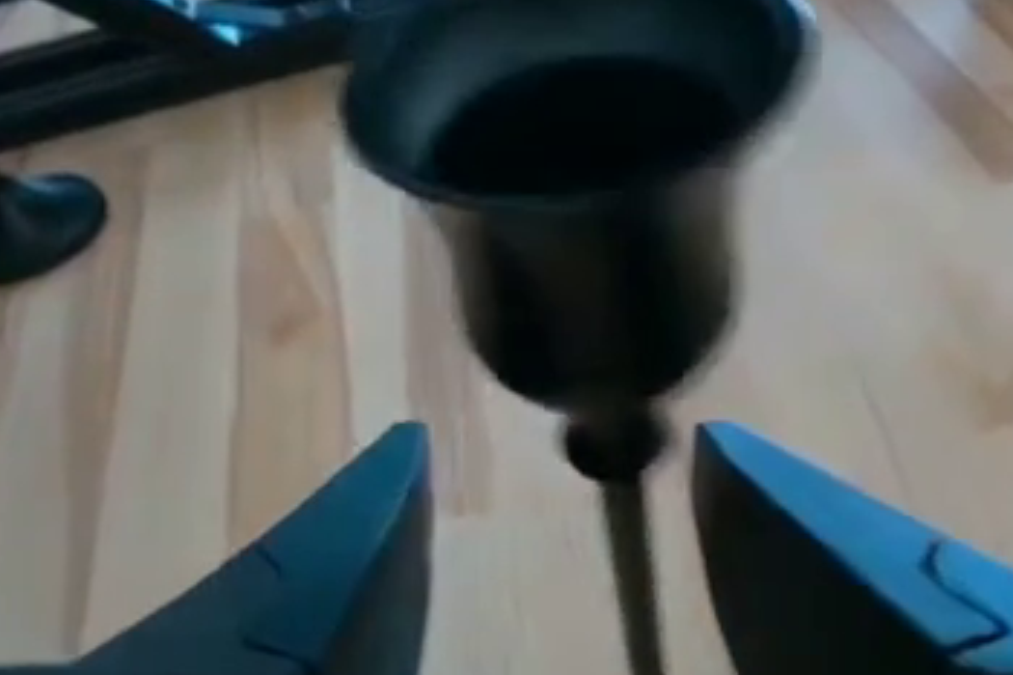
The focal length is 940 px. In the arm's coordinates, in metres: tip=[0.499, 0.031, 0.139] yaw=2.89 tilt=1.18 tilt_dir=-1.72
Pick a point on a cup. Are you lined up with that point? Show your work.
Cup: pixel (580, 117)
Spot straight below the gripper: (584, 470)
Gap right in the image ~ 0.008 m
Gap up in the image ~ -0.002 m
Image right, in the arm's axes = (cos(yaw), sin(yaw)) = (cos(2.89), sin(2.89)) = (-0.969, 0.249)
Image up, in the arm's axes = (-sin(yaw), cos(yaw)) = (-0.249, -0.969)
Move = gap right * image right + gap up * image up = 0.008 * (-0.969, 0.249) + (-0.002) * (-0.249, -0.969) = (-0.007, 0.004) m
Target = tip + move = (0.499, 0.031) + (-0.007, 0.004) = (0.492, 0.035) m
Distance to move = sqrt((-0.007)**2 + 0.004**2) = 0.008 m
Lined up (within 0.02 m)? 0.008 < 0.02, so yes
